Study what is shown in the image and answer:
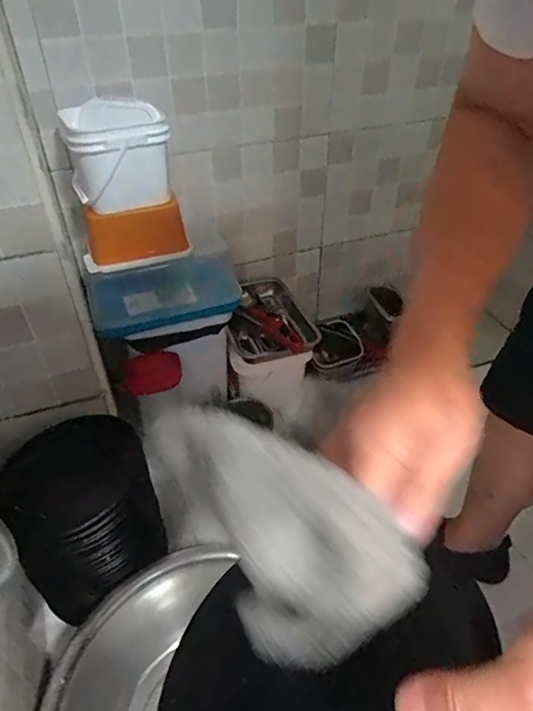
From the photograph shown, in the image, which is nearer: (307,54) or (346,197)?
(307,54)

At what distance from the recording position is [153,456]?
3.312 ft

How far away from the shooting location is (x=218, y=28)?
36.69 inches

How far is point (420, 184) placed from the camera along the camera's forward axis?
4.375 feet

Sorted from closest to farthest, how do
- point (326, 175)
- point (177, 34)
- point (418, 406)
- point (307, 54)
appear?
1. point (418, 406)
2. point (177, 34)
3. point (307, 54)
4. point (326, 175)

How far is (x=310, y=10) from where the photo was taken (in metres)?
0.951

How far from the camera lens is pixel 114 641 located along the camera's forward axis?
757mm

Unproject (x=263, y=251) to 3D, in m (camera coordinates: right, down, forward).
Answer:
(-0.007, -0.269, 1.271)

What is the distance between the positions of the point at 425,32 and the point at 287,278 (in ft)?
2.105

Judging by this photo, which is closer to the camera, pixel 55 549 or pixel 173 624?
pixel 173 624

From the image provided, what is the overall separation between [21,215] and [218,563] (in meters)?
0.640

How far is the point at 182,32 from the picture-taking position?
0.896m

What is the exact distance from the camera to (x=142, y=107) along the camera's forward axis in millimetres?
839

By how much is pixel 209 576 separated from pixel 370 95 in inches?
42.34

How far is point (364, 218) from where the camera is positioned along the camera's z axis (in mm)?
1332

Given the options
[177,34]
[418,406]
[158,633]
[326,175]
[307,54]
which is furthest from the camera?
[326,175]

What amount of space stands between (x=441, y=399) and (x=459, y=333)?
53 millimetres

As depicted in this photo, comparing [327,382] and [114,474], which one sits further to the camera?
[327,382]

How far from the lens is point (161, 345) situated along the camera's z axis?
3.341 ft

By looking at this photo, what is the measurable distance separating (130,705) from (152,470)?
1.300 feet

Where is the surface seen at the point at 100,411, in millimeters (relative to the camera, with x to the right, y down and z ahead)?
(-315, 107, 929)

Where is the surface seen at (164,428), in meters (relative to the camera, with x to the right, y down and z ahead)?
(-0.214, 0.153, 1.027)

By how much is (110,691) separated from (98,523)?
0.949 feet
